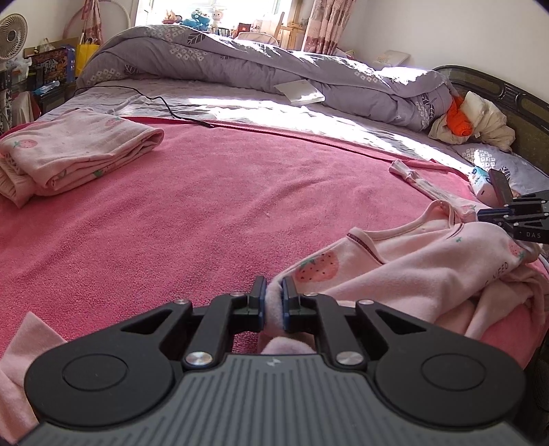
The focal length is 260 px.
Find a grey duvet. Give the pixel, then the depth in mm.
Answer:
(275, 72), 856 mm

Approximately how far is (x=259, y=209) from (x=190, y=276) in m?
0.102

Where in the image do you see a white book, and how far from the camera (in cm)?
(302, 92), 82.1 cm

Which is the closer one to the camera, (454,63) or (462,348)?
(462,348)

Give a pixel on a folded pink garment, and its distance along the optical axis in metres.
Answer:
(69, 154), 0.191 metres

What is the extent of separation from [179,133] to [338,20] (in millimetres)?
2304

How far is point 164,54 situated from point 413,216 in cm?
95.9

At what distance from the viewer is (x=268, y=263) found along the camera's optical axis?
18.5 centimetres

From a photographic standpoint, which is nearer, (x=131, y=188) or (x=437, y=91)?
(x=131, y=188)

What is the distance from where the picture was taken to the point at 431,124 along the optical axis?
3.549 ft

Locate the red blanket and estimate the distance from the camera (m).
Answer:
[213,212], 0.220 m

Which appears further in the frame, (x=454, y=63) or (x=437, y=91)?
(x=454, y=63)

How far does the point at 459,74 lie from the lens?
1104 millimetres

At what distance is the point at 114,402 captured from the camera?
3.7 centimetres

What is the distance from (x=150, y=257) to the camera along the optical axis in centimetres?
16.1

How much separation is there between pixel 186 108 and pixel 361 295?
549mm

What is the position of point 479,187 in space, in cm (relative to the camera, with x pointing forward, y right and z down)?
(50.6, 52.9, -9.2)

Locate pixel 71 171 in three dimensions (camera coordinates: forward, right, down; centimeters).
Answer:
(18.4, -19.6, -5.0)

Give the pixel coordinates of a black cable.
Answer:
(164,103)

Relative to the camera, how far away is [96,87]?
24.07 inches

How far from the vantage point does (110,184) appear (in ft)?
0.709

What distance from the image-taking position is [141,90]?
62.5 centimetres

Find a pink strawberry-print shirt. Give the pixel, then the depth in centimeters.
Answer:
[428,260], 16.6 centimeters
